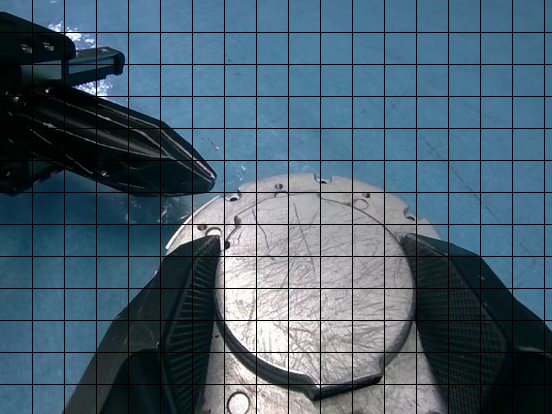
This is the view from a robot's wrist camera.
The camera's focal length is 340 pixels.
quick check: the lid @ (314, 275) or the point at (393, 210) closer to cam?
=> lid @ (314, 275)
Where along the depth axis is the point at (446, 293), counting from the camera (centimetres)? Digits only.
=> 7.8
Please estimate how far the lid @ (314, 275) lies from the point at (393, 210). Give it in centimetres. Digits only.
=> 4.0
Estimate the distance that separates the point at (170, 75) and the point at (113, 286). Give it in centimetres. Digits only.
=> 15.4
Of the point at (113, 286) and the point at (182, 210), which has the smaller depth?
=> point at (113, 286)
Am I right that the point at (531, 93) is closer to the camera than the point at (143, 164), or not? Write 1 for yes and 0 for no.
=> 0
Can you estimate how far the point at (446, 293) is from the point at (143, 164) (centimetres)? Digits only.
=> 10.3
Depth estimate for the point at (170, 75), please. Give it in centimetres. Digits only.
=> 23.2
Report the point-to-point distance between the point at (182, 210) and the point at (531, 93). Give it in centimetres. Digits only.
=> 23.3
